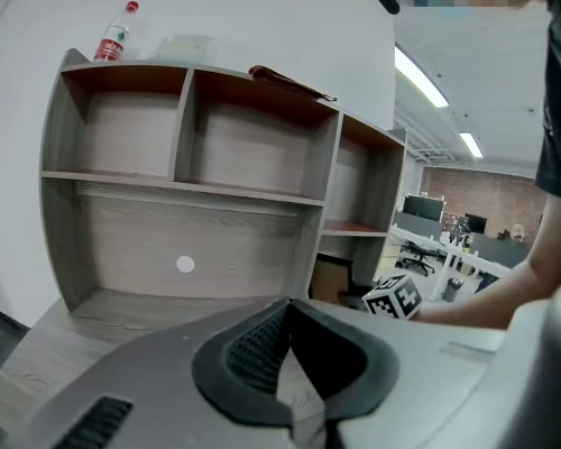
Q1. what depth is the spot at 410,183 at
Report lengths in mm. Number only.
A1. 3905

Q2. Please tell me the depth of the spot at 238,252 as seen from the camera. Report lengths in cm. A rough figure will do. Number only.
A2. 47

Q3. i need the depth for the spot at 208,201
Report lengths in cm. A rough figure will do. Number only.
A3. 40

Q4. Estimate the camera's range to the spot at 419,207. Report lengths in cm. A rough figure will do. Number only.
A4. 208

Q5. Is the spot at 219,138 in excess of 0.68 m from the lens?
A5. no

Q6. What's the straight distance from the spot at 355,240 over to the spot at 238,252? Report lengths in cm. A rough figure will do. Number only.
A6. 41

